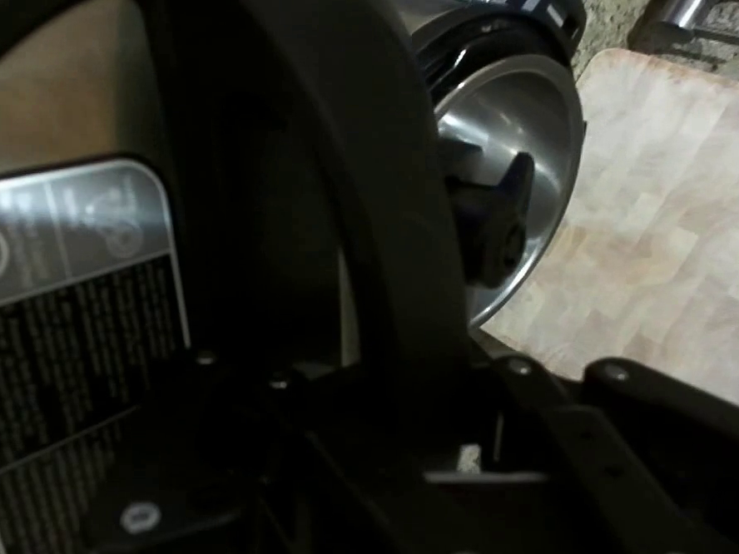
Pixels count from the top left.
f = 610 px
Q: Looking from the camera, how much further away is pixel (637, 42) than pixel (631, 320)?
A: 4.6 in
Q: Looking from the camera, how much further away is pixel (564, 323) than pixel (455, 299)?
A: 23.9 in
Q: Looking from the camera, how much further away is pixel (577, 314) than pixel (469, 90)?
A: 15.4 in
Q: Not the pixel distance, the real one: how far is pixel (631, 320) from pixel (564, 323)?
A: 2.8 in
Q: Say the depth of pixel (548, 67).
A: 14.5 in
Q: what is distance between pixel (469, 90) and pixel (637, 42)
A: 23.3 in
